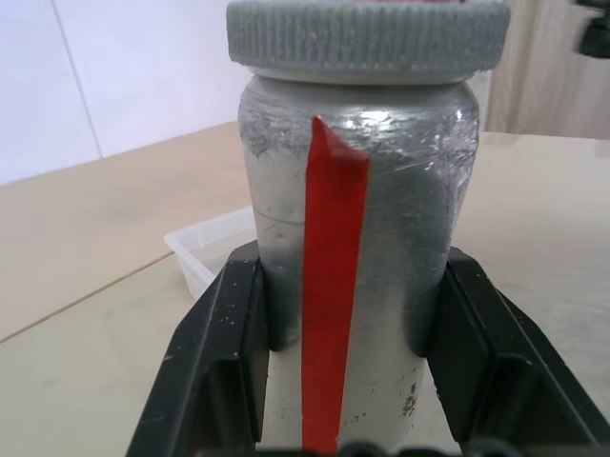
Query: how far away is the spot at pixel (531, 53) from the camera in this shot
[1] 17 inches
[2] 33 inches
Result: 2
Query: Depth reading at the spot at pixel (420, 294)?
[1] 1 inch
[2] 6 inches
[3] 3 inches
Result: 3
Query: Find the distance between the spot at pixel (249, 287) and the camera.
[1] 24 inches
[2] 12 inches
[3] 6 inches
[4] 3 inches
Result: 4
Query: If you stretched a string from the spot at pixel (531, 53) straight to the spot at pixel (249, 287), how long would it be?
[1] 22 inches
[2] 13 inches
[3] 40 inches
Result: 3
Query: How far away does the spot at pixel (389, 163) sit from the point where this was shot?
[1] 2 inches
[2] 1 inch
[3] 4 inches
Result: 1
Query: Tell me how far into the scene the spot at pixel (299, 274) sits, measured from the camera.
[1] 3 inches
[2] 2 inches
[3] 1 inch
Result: 1
